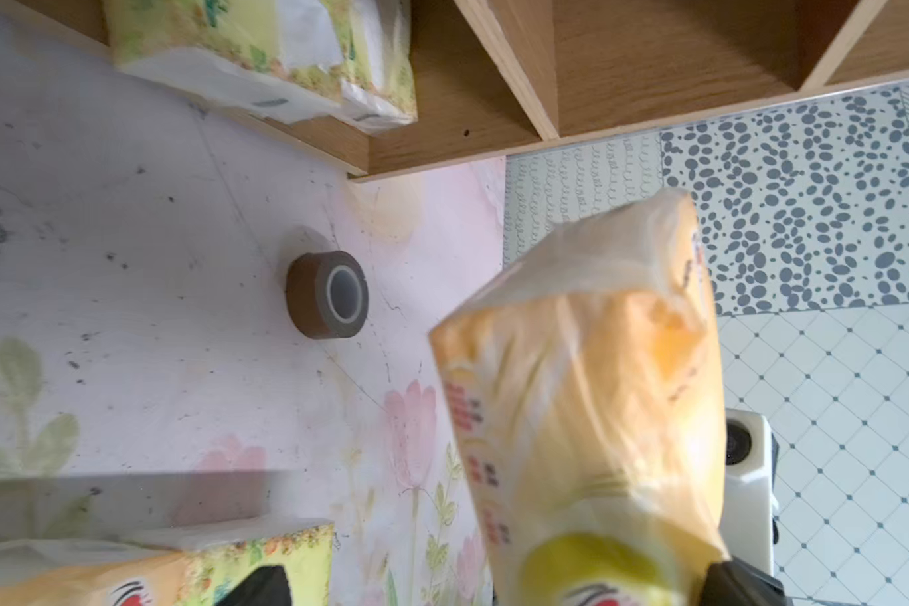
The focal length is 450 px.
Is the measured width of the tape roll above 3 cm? yep
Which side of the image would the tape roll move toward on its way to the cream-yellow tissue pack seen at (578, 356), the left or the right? right
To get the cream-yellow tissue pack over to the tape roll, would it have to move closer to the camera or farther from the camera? farther
